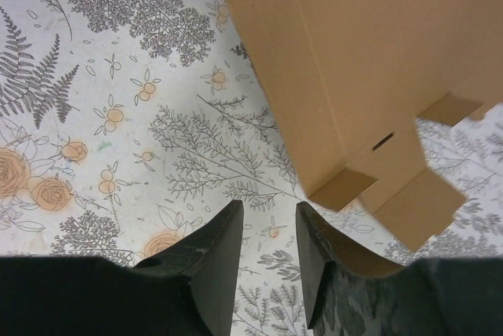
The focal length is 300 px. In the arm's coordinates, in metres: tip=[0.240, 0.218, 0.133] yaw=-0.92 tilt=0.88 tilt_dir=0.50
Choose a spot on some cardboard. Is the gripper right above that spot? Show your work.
Cardboard: pixel (367, 64)
Where the gripper would land: (245, 190)
Error right in the picture ≈ 0.096 m
Error up in the picture ≈ 0.105 m
Picture right, in the arm's axes = (cos(yaw), sin(yaw)) = (cos(-0.92), sin(-0.92)) = (0.606, -0.796)
Picture up, in the arm's axes = (-sin(yaw), cos(yaw)) = (0.796, 0.606)
Move = error right · picture right + error up · picture up = 0.096 · (0.606, -0.796) + 0.105 · (0.796, 0.606) = (0.142, -0.013) m
Goal = tip + move = (0.240, 0.218) + (0.142, -0.013) = (0.382, 0.205) m
Distance to move = √(0.142² + (-0.013)²) = 0.143 m
Lined up (within 0.02 m)? 0.143 ≥ 0.02, so no
